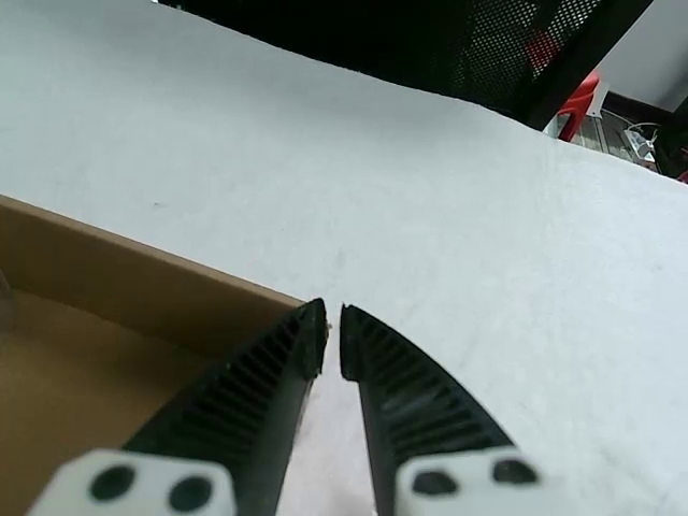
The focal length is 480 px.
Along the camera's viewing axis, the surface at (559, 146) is 0.371 m out.
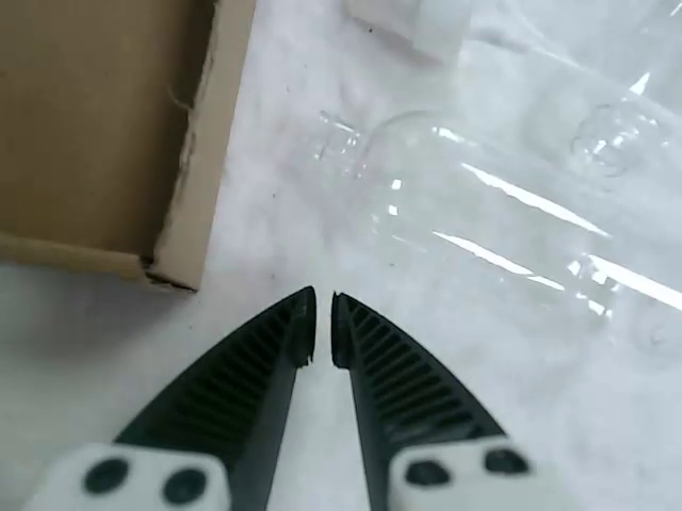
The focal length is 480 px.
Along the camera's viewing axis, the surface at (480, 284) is 0.155 m out.
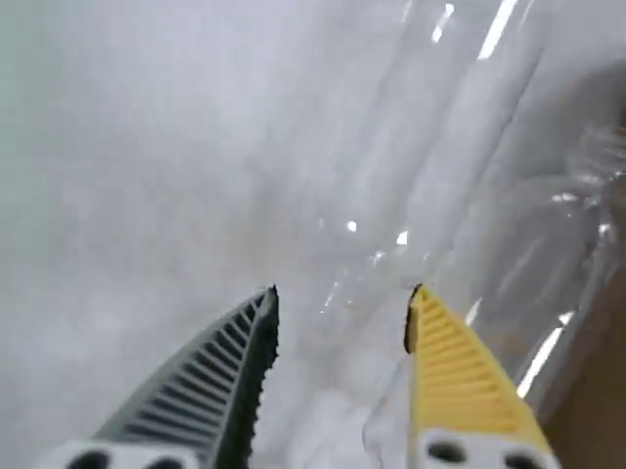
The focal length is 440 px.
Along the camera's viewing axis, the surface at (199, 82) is 0.142 m out.
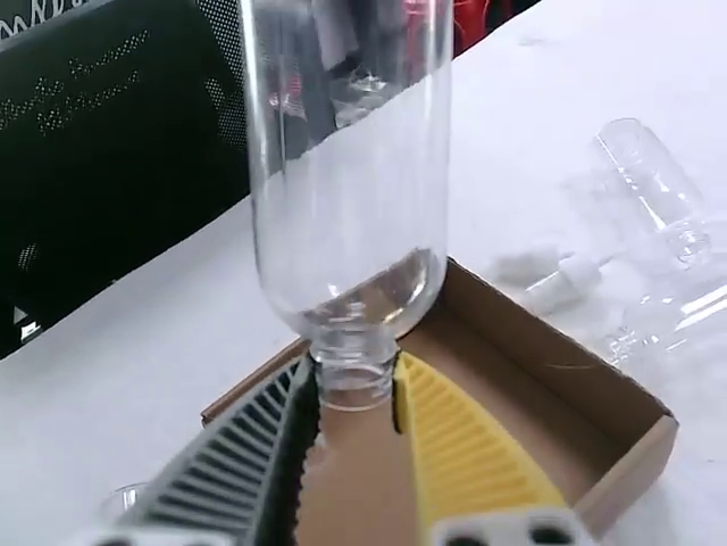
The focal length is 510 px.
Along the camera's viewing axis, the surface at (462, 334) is 0.305 m out.
